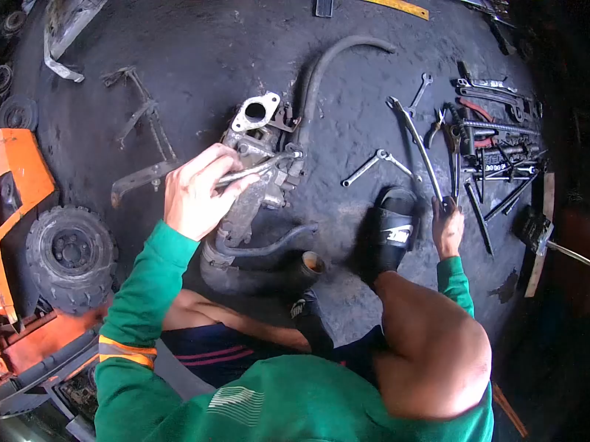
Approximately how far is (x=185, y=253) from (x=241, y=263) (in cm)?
30.1

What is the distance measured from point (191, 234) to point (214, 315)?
0.949 feet

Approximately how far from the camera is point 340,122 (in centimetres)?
50.8

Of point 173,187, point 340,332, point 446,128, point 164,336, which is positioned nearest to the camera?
point 173,187

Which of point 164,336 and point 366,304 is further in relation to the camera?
point 366,304

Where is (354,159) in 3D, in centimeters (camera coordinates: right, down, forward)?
(14.9, -15.1, 53.8)

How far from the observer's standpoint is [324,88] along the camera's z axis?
485 millimetres

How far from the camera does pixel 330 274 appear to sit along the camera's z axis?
26.42 inches

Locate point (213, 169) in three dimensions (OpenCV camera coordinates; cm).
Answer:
(-9.3, -5.9, 24.6)

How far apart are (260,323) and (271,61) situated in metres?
0.660

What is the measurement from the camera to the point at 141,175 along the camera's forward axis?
0.760ft

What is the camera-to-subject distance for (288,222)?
61.4cm

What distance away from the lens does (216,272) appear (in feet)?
1.597

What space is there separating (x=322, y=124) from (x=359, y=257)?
37.7 cm

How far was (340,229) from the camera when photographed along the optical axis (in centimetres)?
61.1

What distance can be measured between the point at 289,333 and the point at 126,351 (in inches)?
15.98

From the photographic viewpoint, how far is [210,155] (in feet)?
0.837

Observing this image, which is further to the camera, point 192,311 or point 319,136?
point 319,136

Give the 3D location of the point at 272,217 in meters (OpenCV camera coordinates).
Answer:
(-0.061, -0.010, 0.616)

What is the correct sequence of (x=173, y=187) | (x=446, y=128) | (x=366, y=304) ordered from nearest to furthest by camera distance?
1. (x=173, y=187)
2. (x=446, y=128)
3. (x=366, y=304)

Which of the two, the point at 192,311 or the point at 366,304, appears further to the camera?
the point at 366,304

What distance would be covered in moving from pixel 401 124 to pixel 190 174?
1.614ft

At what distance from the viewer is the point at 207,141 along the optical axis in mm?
572
